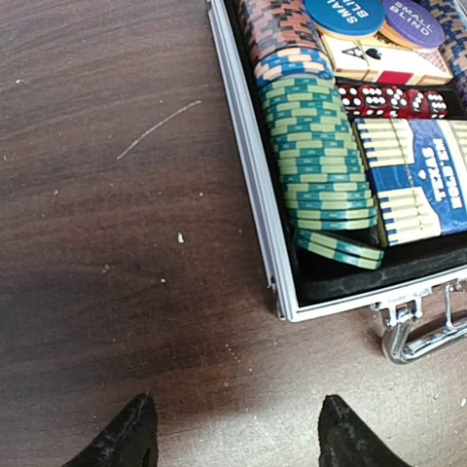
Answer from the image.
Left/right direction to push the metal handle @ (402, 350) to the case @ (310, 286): left.
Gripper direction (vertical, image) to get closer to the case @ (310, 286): up.
